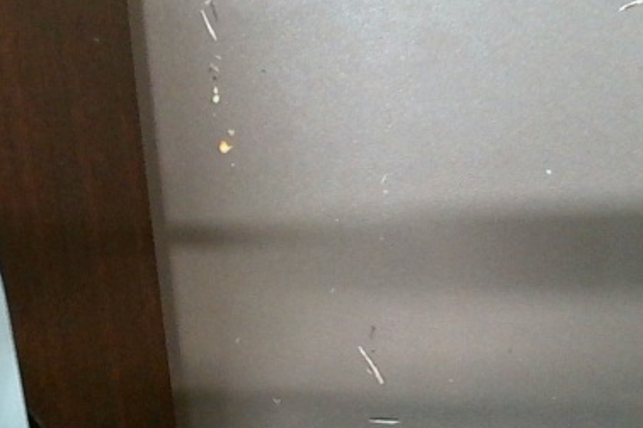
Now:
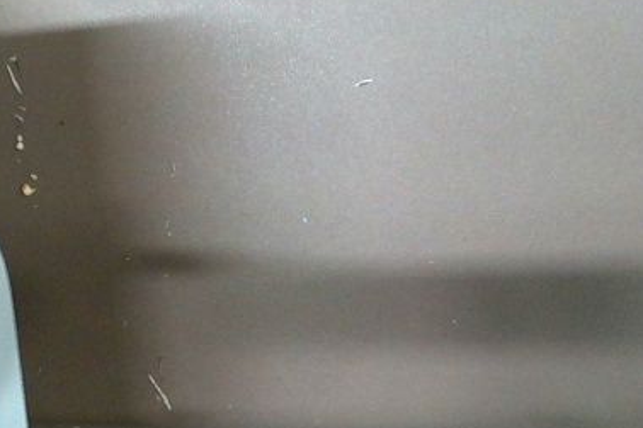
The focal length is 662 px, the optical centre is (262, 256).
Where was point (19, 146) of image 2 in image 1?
[215, 99]
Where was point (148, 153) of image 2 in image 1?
[362, 101]
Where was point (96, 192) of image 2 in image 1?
[300, 147]
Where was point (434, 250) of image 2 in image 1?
out of view
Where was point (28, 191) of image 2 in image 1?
[224, 148]
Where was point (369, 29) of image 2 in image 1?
out of view
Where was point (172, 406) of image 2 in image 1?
[384, 380]
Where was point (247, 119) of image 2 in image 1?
[481, 56]
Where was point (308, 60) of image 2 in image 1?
out of view
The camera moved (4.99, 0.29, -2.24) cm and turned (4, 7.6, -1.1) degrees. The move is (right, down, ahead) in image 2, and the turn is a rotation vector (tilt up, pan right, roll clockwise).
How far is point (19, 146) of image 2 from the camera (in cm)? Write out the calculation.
Match in image 1: (215, 99)
Lens distortion: small
With the camera's turn undone = (215, 99) rotated by (-4, -7.6, 1.1) degrees = (129, 143)
Parallax in x = 129 - 19 = 110 px
Pixels from centre = 129 - 262 = -133 px
Depth = (focal length · move right - pixels from centre · move ahead) / parallax = (662 · 4.99 - (-133) · (-2.24)) / 110 = (3303.38 - 297.92) / 110 = 3005.46 / 110 = 27.3 cm
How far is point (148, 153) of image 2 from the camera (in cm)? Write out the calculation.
Match in image 1: (362, 101)
Lens distortion: small
With the camera's turn undone = (362, 101) rotated by (-4, -7.6, 1.1) degrees = (275, 152)
Parallax in x = 275 - 148 = 127 px
Pixels from centre = 275 - 262 = 13 px
Depth = (focal length · move right - pixels from centre · move ahead) / parallax = (662 · 4.99 - 13 · (-2.24)) / 127 = (3303.38 - (-29.12)) / 127 = 3332.5 / 127 = 26.2 cm
